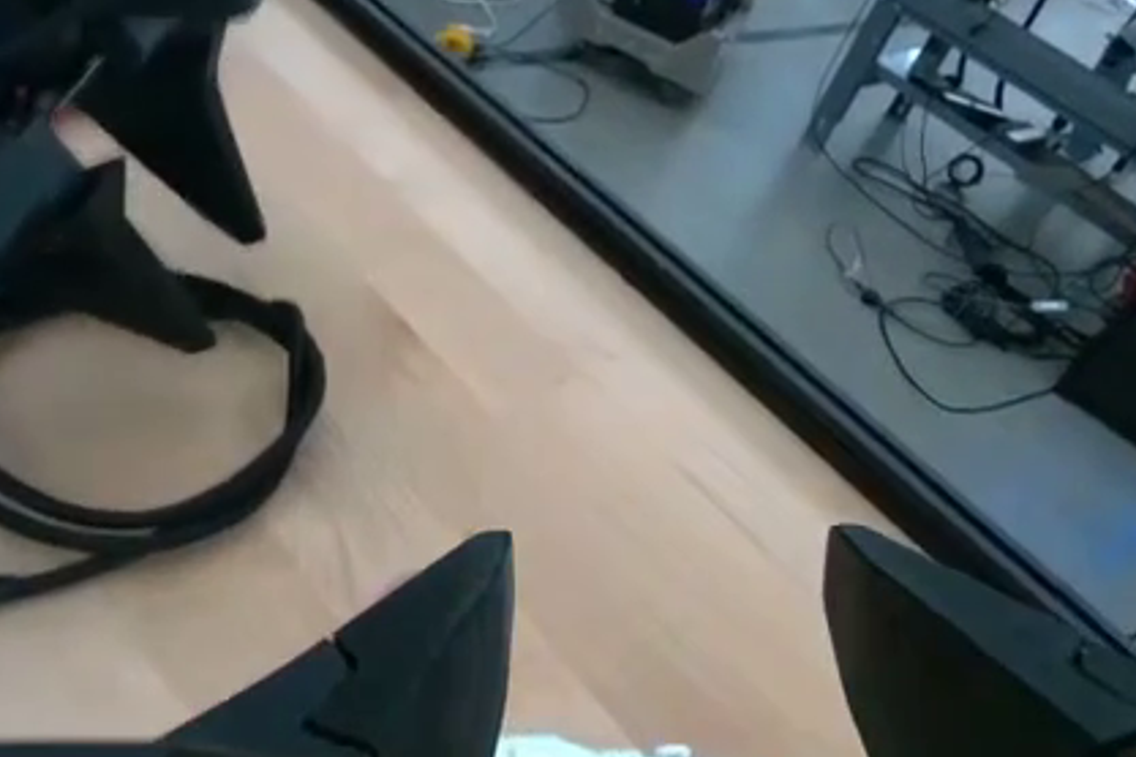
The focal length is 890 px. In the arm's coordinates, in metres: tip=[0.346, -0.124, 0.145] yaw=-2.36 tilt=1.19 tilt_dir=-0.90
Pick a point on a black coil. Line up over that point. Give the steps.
Black coil: pixel (118, 434)
Going straight down, the gripper lands: below the picture
Error right in the picture: about -0.121 m
Error up in the picture: about 0.128 m
Picture right, in the arm's axes = (cos(yaw), sin(yaw)) = (cos(-2.36), sin(-2.36)) = (-0.710, -0.704)
Picture up, in the arm's axes = (-sin(yaw), cos(yaw)) = (0.704, -0.710)
Move = error right * picture right + error up * picture up = -0.121 * (-0.710, -0.704) + 0.128 * (0.704, -0.710) = (0.176, -0.006) m
Goal = tip + move = (0.346, -0.124) + (0.176, -0.006) = (0.522, -0.130) m
Distance to move = sqrt(0.176^2 + (-0.006)^2) = 0.176 m
Lined up before moving (within 0.02 m)? 0.176 >= 0.02, so no
